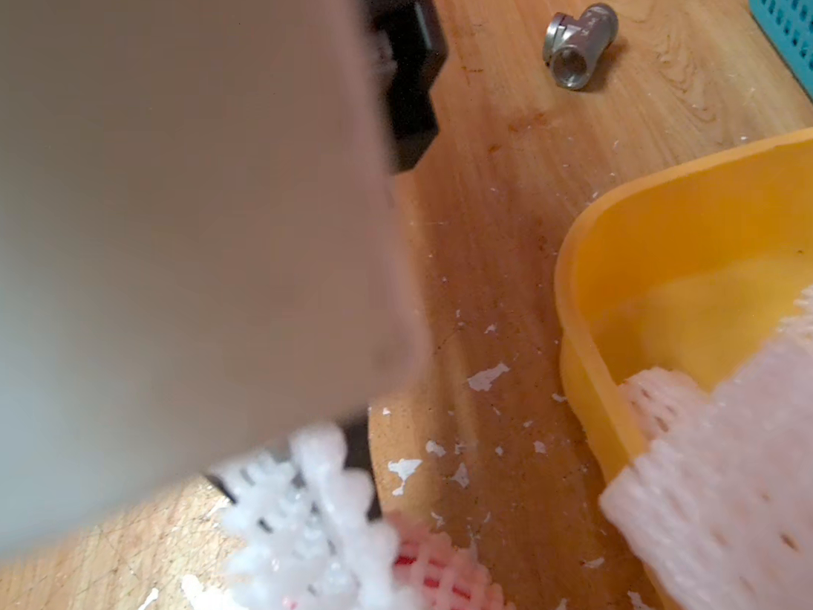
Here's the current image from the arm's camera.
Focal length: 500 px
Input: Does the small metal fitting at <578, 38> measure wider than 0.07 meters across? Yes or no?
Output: no
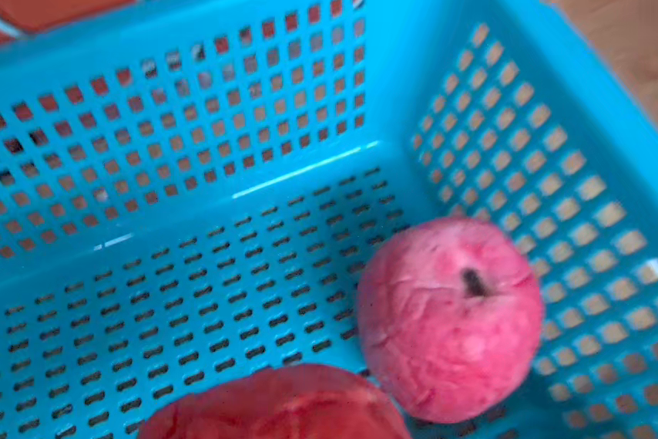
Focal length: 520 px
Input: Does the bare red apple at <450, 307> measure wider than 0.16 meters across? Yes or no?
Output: no
